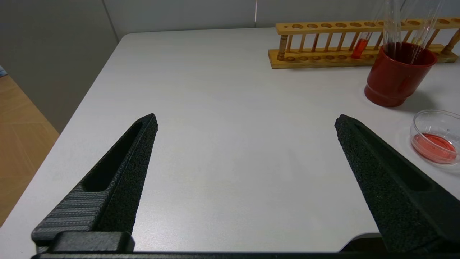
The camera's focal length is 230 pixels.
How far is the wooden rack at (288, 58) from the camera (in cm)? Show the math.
Physical span ≈ 7.9 cm
Edge pixels: (325, 22), (326, 66)
Span in pixels = √((326 - 325)² + (66 - 22)²) = 44 px
Depth = focal length · physical span / span in pixels = 230 · 7.9 / 44 = 41.3 cm
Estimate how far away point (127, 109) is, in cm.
36.7
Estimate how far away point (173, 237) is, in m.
0.230
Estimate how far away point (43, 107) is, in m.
0.772
